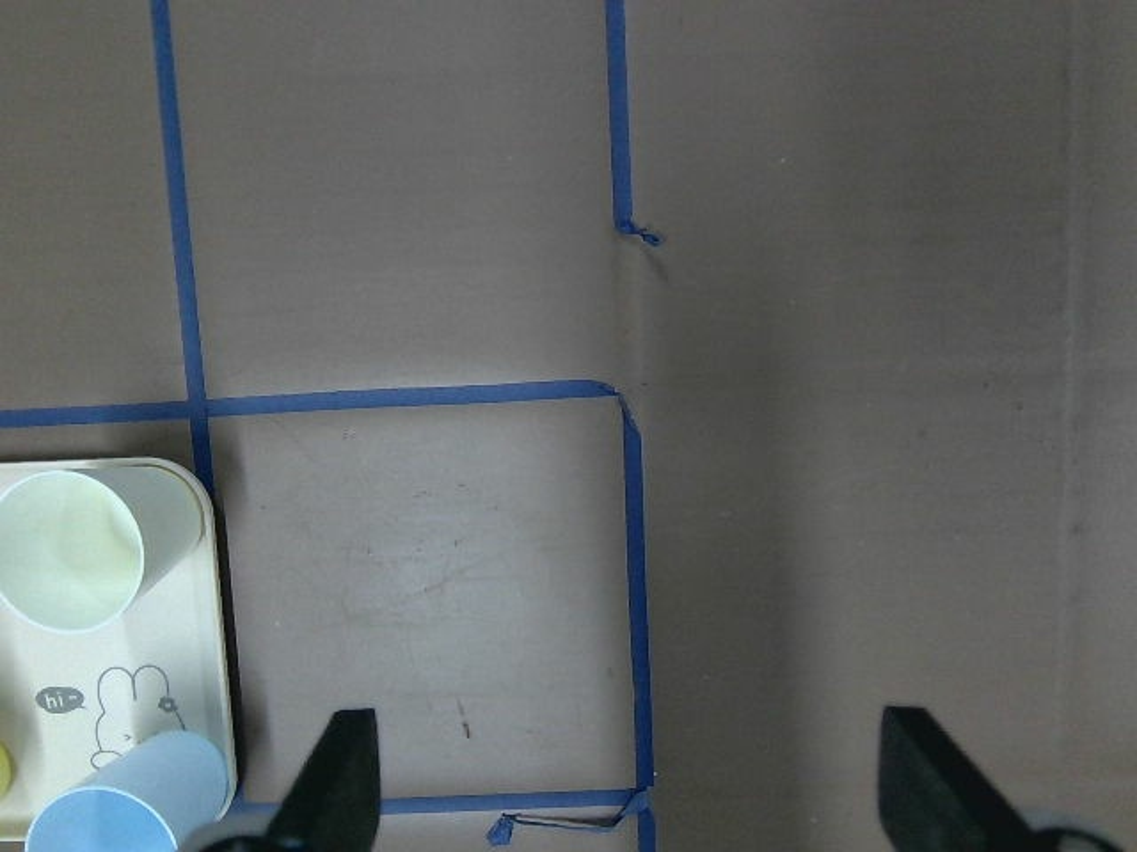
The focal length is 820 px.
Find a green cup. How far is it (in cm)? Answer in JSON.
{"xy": [66, 549], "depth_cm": 43.7}
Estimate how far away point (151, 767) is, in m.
0.429
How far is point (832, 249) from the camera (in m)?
0.442
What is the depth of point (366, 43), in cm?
43.4
